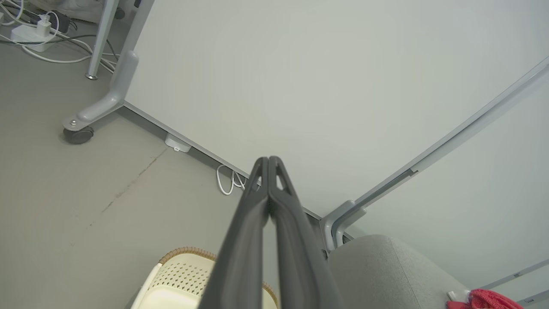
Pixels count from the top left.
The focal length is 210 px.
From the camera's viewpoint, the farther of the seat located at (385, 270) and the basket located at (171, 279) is the seat.
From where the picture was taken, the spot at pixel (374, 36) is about 57.4 cm away.
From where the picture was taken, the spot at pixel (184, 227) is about 61.0 cm away.
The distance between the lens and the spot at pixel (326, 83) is 64.6 cm.
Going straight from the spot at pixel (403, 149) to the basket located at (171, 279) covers 81.5 cm.
